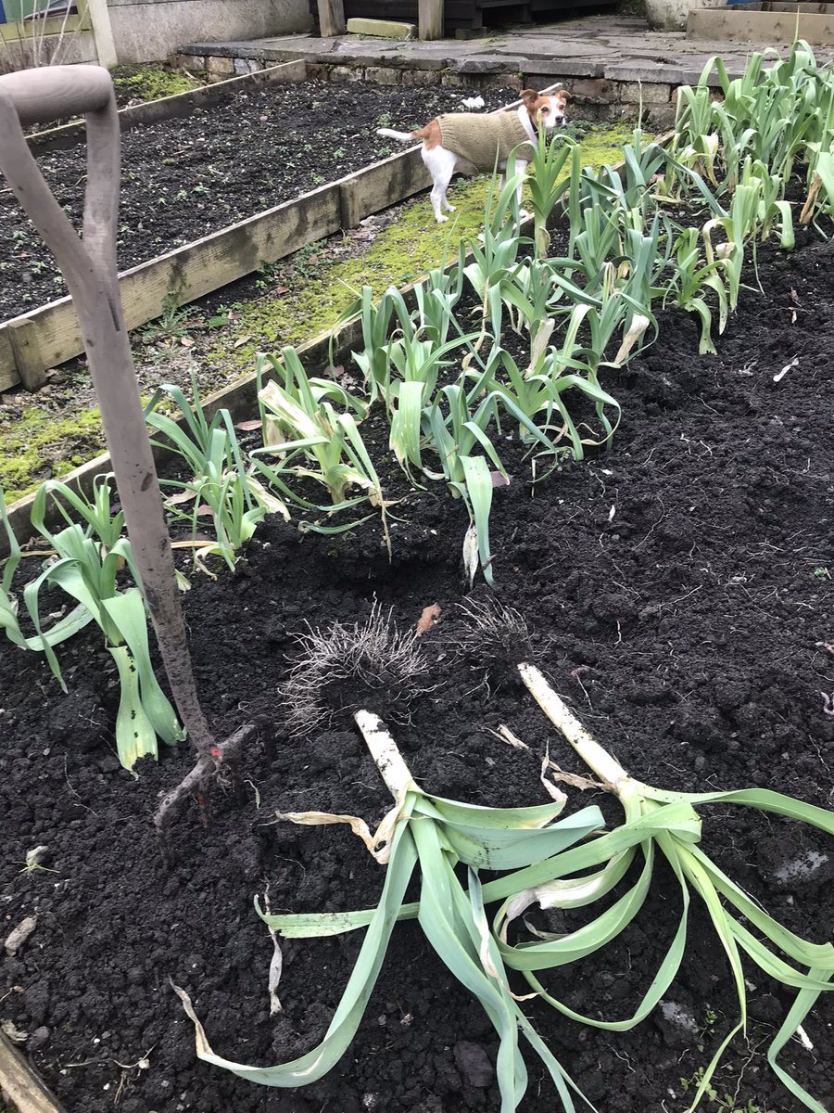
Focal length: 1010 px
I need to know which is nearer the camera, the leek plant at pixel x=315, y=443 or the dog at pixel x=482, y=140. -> The leek plant, by the look of it.
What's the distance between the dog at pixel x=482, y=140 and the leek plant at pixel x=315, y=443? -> ~1.567 m
